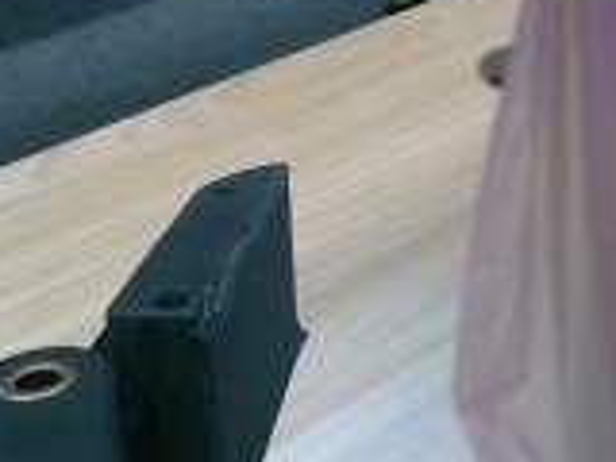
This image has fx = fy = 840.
What's the camera's distance to the spot at pixel <209, 359>, in m? -> The depth is 0.08 m.
what is distance of the spot at pixel <205, 98> to the camera
Measure in m. -> Somewhere near 0.41 m.
For this image, determine the depth of the spot at pixel <213, 67>. Measure in m. -> 1.58 m.
Compare the depth of the spot at pixel <325, 194> and the spot at pixel <9, 71>; which is closer to the camera? -> The spot at pixel <325, 194> is closer.
Looking at this photo, what's the depth of the spot at pixel <167, 82>, in m? -> 1.55 m or so.
If I'm looking through this camera, how far away is the spot at pixel <78, 121>, in m? -> That's 1.47 m.
